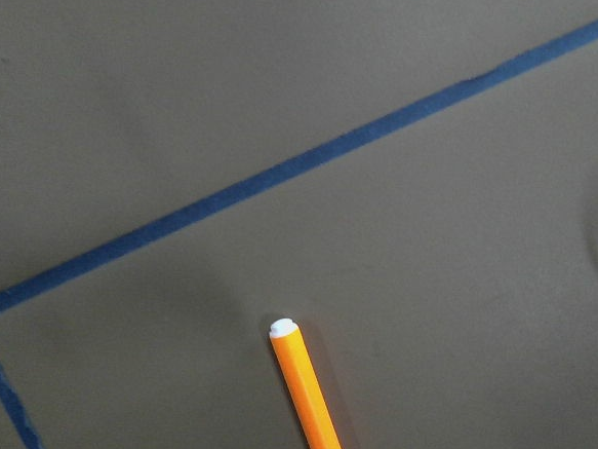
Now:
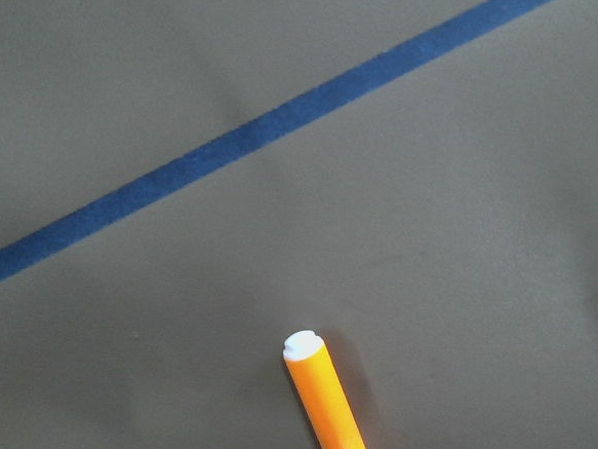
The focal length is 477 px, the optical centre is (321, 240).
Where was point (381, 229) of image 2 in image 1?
[341, 250]
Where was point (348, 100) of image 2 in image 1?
[320, 163]
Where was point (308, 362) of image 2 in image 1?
[287, 339]
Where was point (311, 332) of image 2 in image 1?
[289, 319]
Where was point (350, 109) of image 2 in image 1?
[321, 169]
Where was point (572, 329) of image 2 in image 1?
[475, 326]
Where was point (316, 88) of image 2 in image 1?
[299, 155]
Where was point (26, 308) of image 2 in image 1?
[92, 297]
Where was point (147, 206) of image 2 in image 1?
[181, 228]
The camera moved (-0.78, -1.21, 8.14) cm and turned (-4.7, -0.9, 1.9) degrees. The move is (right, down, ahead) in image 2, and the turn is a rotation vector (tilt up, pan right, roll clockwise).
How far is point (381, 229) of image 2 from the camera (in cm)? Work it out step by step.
In image 1: (341, 250)
Lens distortion: small
With the camera's turn undone = (341, 250) rotated by (4.7, 0.9, -1.9) degrees = (348, 210)
Parallax in x = 348 - 381 = -33 px
Pixels from centre = 348 - 321 = 27 px
Depth = (focal length * move right - pixels from centre * move ahead) / parallax = (477 * (-0.78) - 27 * 8.14) / (-33) = (-372.06 - 219.78) / (-33) = -591.84 / (-33) = 17.9 cm
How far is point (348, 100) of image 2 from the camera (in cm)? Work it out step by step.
In image 1: (320, 163)
Lens distortion: small
With the camera's turn undone = (320, 163) rotated by (4.7, 0.9, -1.9) degrees = (324, 122)
Parallax in x = 324 - 348 = -24 px
Pixels from centre = 324 - 321 = 3 px
Depth = (focal length * move right - pixels from centre * move ahead) / parallax = (477 * (-0.78) - 3 * 8.14) / (-24) = (-372.06 - 24.42) / (-24) = -396.48 / (-24) = 16.5 cm
